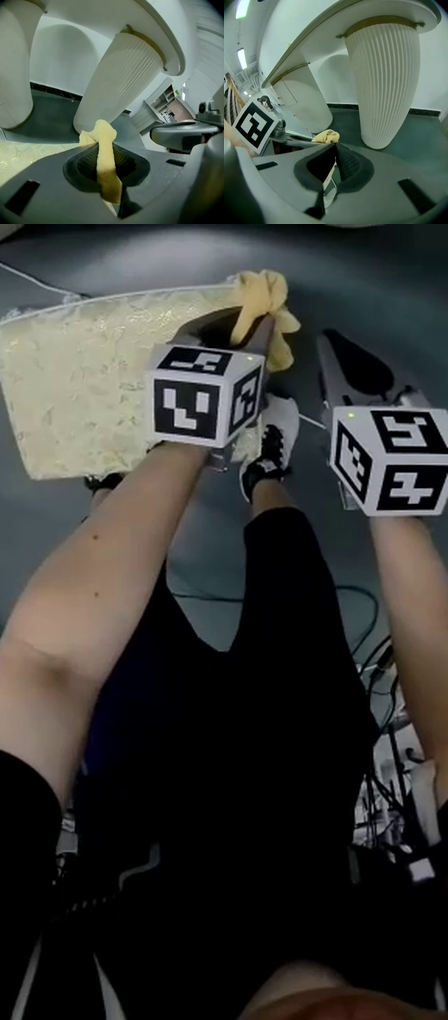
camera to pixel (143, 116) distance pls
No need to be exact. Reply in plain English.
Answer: Somewhere near 122cm.
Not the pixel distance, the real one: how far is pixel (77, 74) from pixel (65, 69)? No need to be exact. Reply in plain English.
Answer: Somewhere around 12cm.
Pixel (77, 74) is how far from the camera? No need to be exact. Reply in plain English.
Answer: 54cm, roughly.
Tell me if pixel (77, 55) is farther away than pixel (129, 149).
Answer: Yes.
